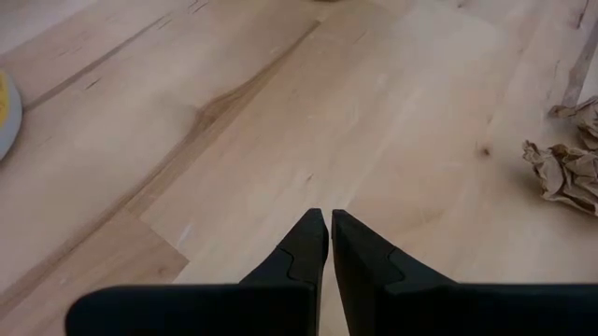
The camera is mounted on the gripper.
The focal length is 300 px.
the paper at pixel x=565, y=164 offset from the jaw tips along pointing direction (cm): 5.3
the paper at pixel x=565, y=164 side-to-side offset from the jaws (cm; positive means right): 12.8
